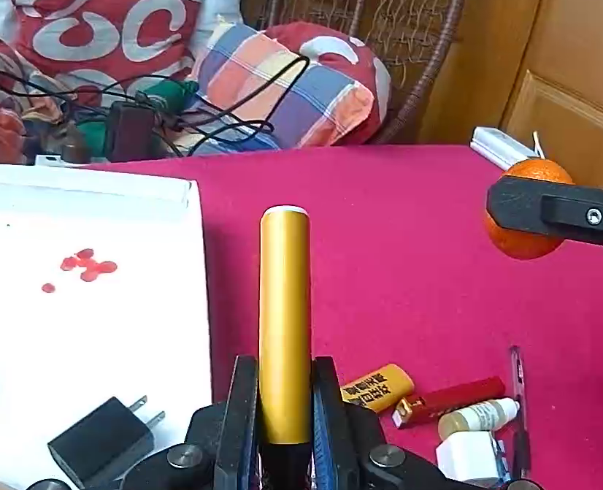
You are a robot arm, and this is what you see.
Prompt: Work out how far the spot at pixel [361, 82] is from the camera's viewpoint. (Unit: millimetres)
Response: about 553 mm

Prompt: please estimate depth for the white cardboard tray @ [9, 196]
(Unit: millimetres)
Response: about 304 mm

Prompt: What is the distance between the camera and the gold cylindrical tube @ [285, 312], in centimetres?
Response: about 10.1 cm

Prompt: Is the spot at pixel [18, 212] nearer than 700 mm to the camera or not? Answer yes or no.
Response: yes

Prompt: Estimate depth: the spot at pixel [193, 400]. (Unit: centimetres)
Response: about 22.0 cm

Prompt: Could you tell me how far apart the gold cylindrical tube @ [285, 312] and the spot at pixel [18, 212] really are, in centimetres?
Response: about 31.0 cm

